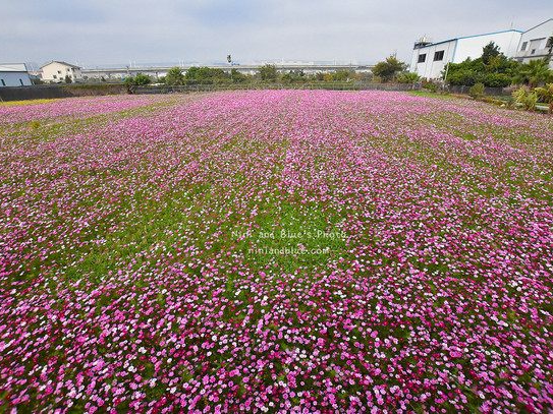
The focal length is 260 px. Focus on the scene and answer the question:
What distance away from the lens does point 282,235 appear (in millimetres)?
7319

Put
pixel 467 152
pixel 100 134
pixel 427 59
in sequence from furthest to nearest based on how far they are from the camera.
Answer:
1. pixel 427 59
2. pixel 100 134
3. pixel 467 152

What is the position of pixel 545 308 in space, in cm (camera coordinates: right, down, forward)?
(524, 198, 493)

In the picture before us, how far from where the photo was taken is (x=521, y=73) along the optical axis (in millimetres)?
32281

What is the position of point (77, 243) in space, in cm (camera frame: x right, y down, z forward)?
(-560, 103, 736)

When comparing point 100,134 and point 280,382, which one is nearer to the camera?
point 280,382

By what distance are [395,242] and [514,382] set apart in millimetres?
3556

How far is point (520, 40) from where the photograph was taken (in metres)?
51.7

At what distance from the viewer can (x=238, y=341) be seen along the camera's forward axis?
15.0 ft

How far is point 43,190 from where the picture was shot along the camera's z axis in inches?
412

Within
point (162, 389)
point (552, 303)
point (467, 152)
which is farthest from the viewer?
point (467, 152)

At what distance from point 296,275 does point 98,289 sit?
14.6 feet

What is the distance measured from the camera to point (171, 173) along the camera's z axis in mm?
11571

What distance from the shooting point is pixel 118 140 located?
55.7ft

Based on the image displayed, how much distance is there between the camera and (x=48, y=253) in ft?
23.0

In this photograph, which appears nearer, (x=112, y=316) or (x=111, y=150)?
(x=112, y=316)

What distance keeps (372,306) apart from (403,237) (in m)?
2.77

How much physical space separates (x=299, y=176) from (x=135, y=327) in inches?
308

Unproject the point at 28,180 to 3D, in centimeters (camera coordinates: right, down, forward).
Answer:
(-1090, -117, 1147)

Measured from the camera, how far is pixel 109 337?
4.73 m

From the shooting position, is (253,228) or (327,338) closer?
(327,338)

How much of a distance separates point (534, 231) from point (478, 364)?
17.7ft

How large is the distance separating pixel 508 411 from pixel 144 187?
1146cm
